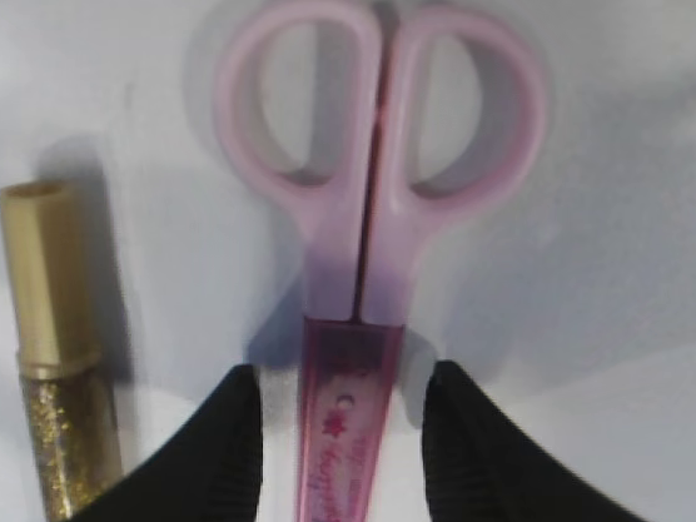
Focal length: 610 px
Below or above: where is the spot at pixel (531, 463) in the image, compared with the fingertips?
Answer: Below.
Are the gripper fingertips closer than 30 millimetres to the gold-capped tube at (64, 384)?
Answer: No.
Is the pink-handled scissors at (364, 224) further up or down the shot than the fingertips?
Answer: Up.
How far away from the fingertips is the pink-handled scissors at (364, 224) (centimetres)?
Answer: ~3.3 centimetres.
